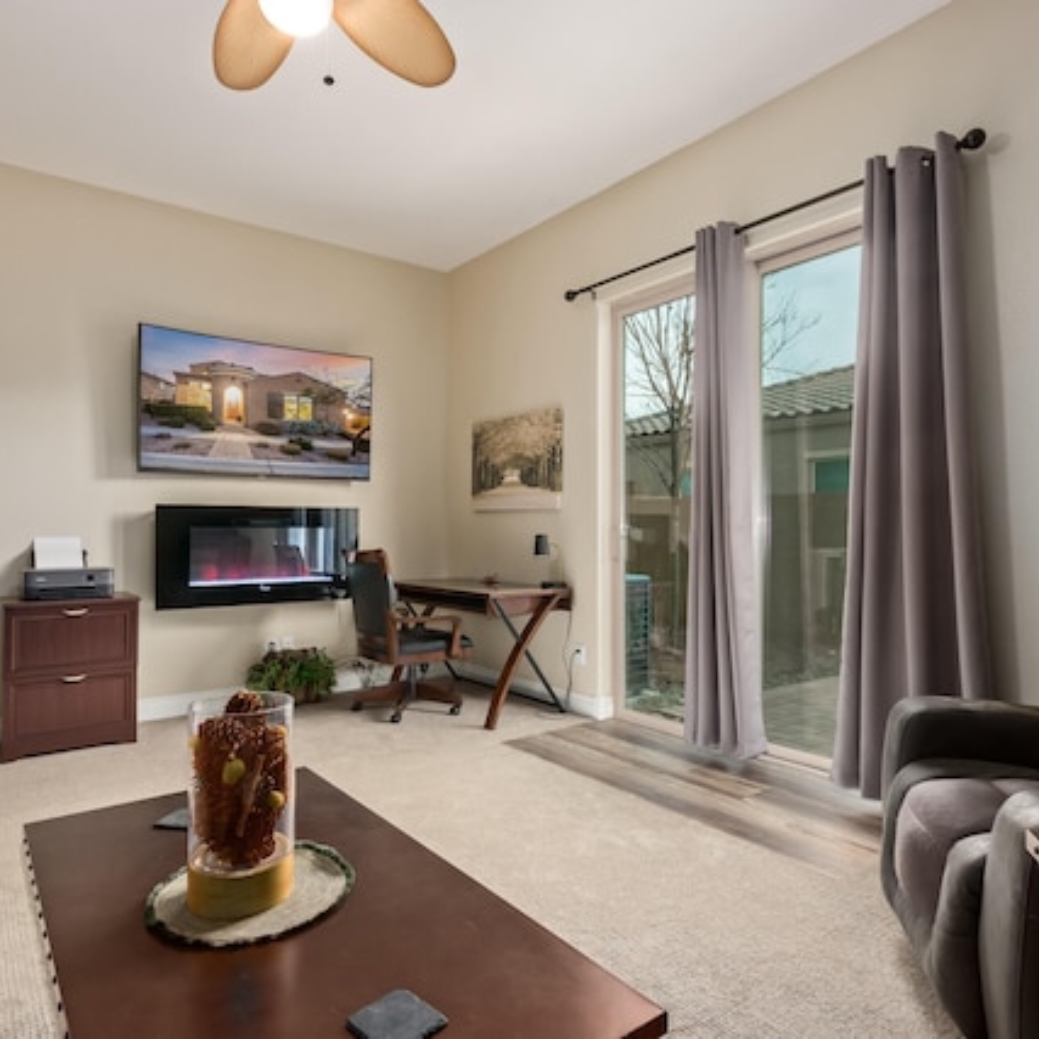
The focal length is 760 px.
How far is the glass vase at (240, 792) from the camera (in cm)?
121.9
